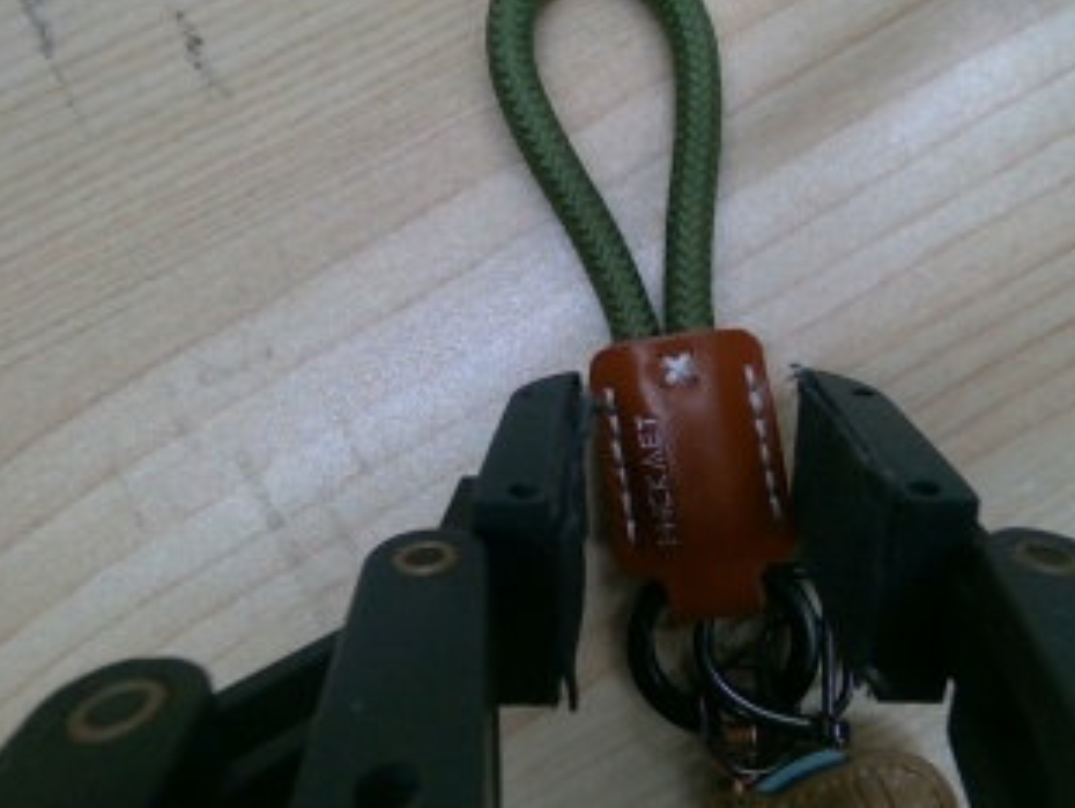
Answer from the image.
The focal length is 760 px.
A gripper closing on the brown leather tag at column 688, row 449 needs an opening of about 21 mm.
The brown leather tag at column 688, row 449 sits 88 mm from the camera.
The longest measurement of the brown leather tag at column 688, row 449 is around 35 mm.
